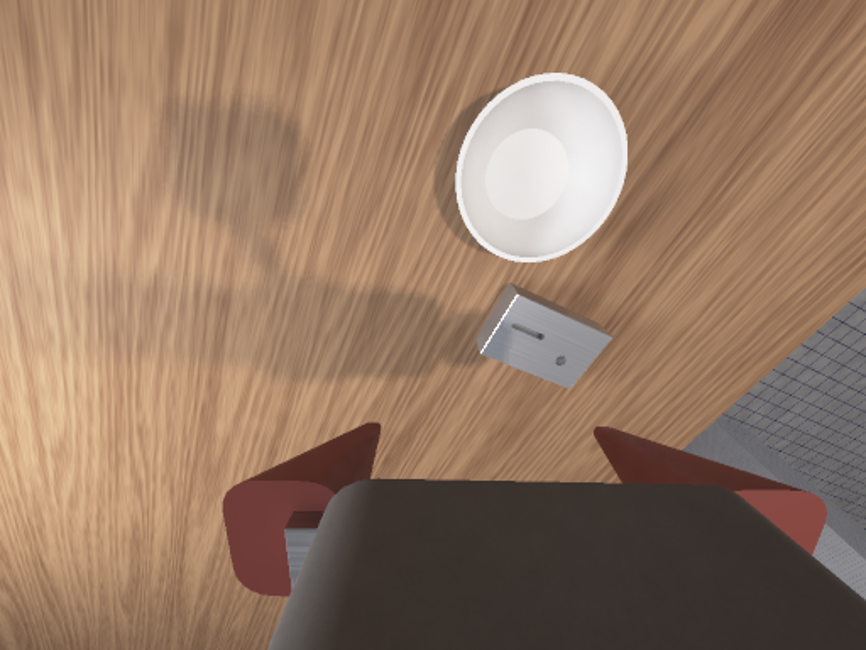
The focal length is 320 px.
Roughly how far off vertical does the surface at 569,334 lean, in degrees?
90
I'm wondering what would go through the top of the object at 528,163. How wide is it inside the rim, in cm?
8
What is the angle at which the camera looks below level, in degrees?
62
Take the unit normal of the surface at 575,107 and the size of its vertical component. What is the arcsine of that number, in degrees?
32
